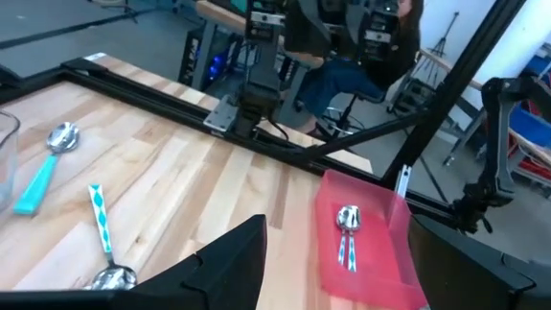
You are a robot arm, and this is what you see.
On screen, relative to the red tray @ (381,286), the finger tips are higher.
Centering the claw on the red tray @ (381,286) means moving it 9.5 centimeters right and 25.4 centimeters down.
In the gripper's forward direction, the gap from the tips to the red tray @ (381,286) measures 27.6 centimeters.
